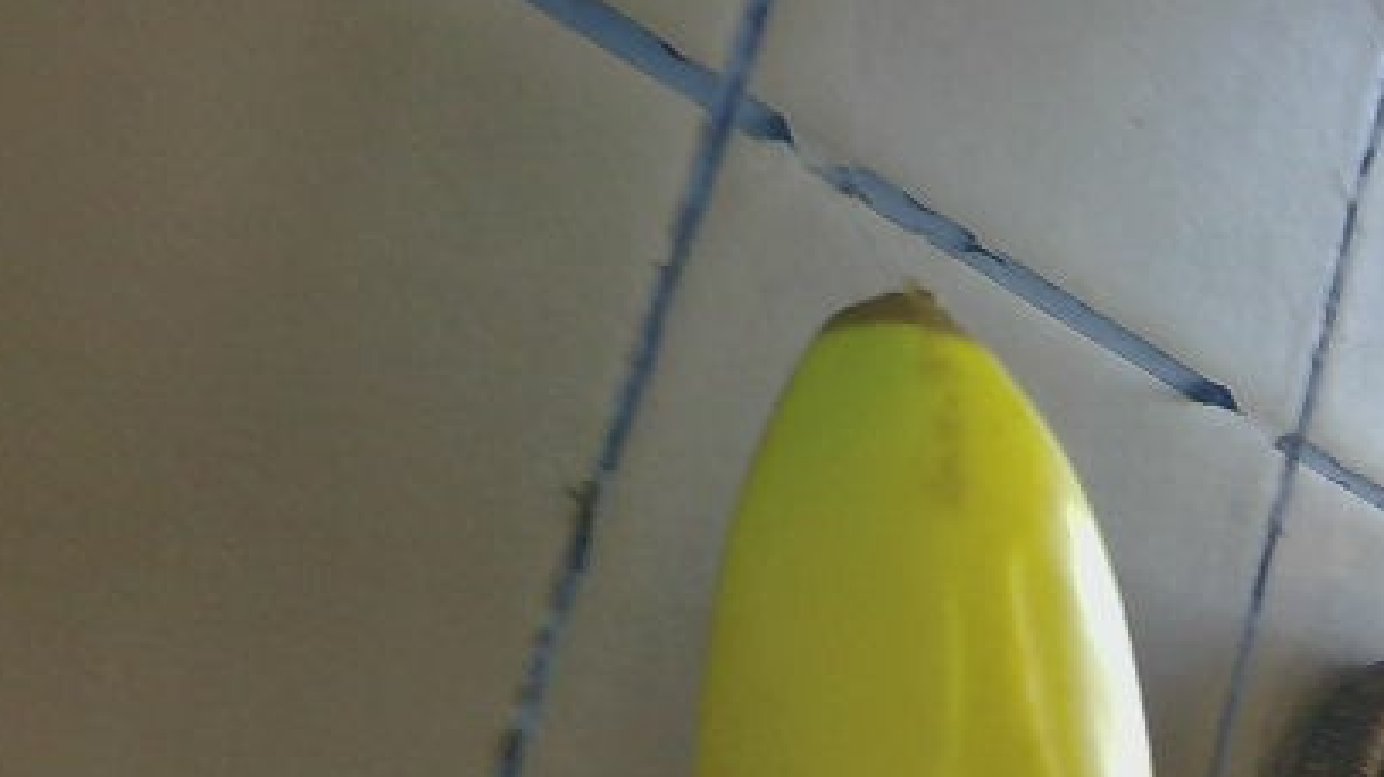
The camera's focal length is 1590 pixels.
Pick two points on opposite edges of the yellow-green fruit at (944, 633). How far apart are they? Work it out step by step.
Real size ≈ 3.8 cm
Opposite edges: (714, 633), (1126, 633)
Size in the image = 1126 - 714 = 412 px
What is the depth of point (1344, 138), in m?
0.718
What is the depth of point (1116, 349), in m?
0.593
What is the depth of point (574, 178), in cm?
39.5
